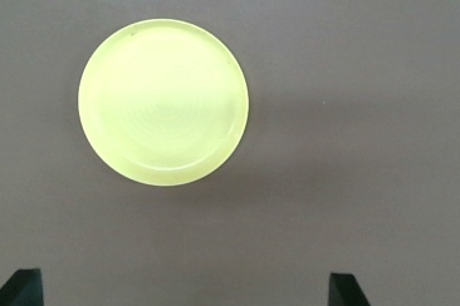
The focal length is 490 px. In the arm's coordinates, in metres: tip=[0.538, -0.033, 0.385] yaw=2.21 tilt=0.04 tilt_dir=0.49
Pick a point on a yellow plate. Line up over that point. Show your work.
Yellow plate: pixel (164, 98)
Going straight down, the gripper lands at: (210, 106)
Gap right in the image ≈ -0.053 m
Gap up in the image ≈ 0.009 m
Image right, in the arm's axes = (cos(yaw), sin(yaw)) = (cos(2.21), sin(2.21)) = (-0.597, 0.803)
Image up, in the arm's axes = (-sin(yaw), cos(yaw)) = (-0.803, -0.597)
Move = gap right × image right + gap up × image up = -0.053 × (-0.597, 0.803) + 0.009 × (-0.803, -0.597) = (0.024, -0.048) m
Target = tip + move = (0.538, -0.033) + (0.024, -0.048) = (0.562, -0.081) m
Length of the move = √(0.024² + (-0.048)²) = 0.054 m
Lined up before the move (within 0.02 m)? 0.054 ≥ 0.02, so no
